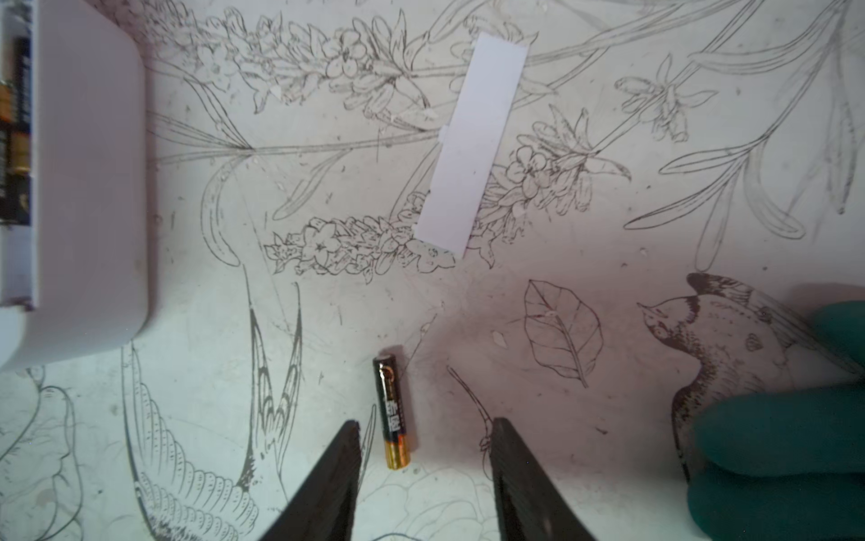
> i need the depth for the glove
In metres, please. Format: JSON
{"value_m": 0.117}
> Looking at this photo, what's the depth of the loose strip? In metres, please. Format: JSON
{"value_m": 0.140}
> Find the depth of the battery. In metres, please. Format: JSON
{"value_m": 0.129}
> How long would the loose strip be if I held it up to a ruler? In metres, please. Format: JSON
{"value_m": 0.096}
> Distance between the glove located at x=772, y=445 and the loose strip located at x=472, y=145 please
In metres, please. Format: JSON
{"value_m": 0.163}
> What's the loose strip's width? In metres, please. Format: JSON
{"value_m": 0.024}
